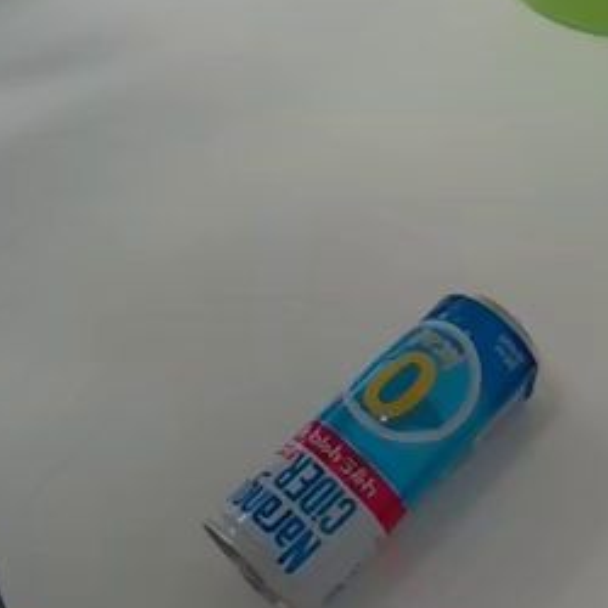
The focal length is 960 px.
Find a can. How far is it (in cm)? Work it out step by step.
Position in the image: (344, 485)
Endpoints: (251, 579), (507, 312)
Span in the image = sqrt((507 - 251)**2 + (579 - 312)**2) = 370 px
Physical span ~ 13.4 cm
Distance from the camera = focal length * physical span / span in the image = 960 * 13.4 / 370 = 34.8 cm
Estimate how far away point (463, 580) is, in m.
0.356
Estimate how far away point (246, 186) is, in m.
0.482
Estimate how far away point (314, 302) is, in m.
0.436
